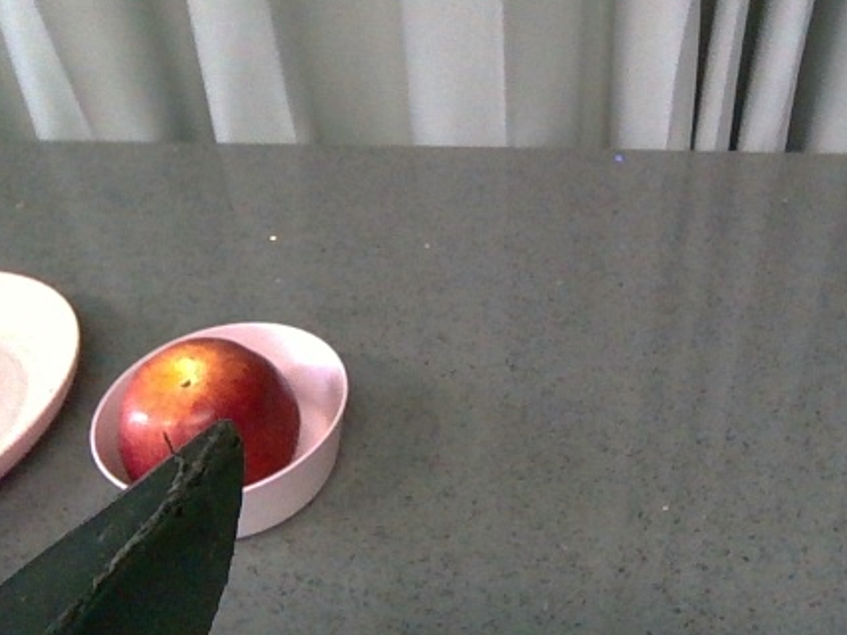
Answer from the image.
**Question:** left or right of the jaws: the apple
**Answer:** left

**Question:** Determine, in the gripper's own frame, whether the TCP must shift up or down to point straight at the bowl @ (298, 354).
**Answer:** down

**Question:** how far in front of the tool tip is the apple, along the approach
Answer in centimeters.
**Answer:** 20.6 centimeters

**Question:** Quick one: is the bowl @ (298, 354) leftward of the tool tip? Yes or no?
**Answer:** yes

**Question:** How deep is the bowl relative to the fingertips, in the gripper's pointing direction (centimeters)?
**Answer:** 27.3 centimeters

